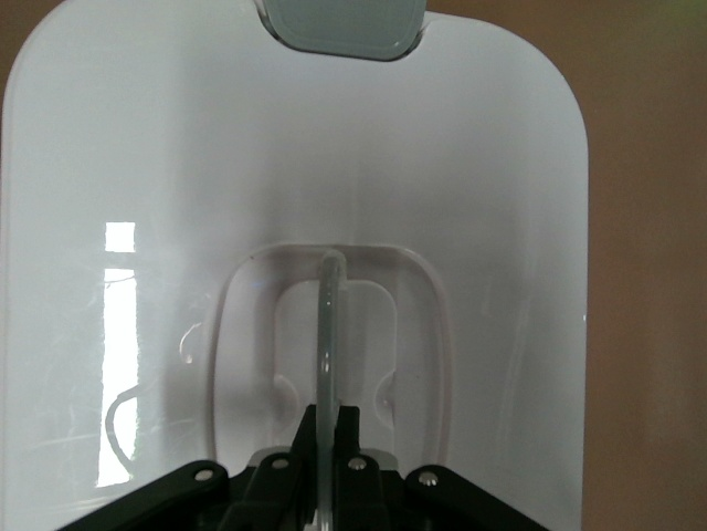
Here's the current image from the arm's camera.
depth of pixel 175,235 (inches) = 7.6
pixel 521,129 or pixel 418,485 farther away = pixel 521,129
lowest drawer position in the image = no lowest drawer in this image
